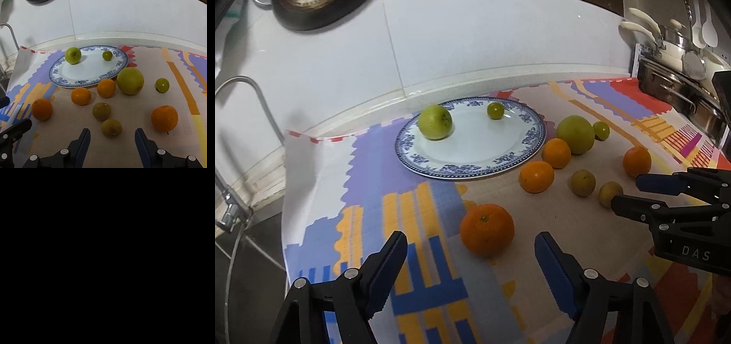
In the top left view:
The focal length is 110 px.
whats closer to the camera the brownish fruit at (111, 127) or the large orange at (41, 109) The brownish fruit
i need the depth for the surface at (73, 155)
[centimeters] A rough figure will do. Approximately 7 centimeters
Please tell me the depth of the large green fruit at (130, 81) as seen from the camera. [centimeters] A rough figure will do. Approximately 18 centimeters
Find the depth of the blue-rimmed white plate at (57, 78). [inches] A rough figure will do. Approximately 10 inches
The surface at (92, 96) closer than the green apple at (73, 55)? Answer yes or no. Yes
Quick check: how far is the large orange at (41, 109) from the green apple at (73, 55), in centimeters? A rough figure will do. Approximately 18 centimeters
